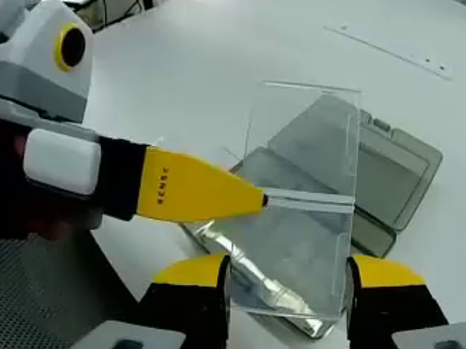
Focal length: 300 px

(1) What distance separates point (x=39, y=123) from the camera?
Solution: 10.7cm
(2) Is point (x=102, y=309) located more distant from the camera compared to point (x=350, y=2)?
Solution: no
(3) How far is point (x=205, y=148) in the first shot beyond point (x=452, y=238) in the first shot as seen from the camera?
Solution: 12.5cm
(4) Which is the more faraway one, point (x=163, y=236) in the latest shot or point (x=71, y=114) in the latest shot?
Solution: point (x=163, y=236) in the latest shot
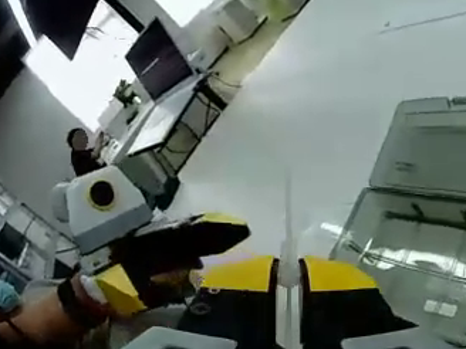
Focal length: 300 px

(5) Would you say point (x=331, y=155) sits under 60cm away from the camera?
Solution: yes
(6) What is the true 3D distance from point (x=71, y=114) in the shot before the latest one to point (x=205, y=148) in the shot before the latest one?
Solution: 22.4cm
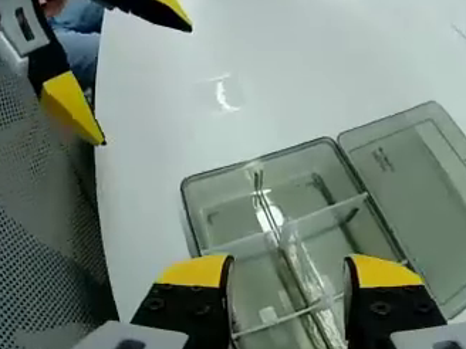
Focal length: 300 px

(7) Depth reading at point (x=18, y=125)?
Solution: 20.9cm
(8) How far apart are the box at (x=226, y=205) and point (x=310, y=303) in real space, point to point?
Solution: 10.0cm
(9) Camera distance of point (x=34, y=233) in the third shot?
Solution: 19.7cm
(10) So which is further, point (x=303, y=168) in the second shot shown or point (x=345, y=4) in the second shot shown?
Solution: point (x=345, y=4) in the second shot shown
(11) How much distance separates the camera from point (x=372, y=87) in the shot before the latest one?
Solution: 44.2cm
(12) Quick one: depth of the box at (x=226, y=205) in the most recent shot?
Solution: 24.2cm
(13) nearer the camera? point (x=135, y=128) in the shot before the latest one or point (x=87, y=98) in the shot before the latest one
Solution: point (x=135, y=128) in the shot before the latest one
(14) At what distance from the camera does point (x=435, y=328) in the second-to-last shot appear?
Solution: 19.0cm
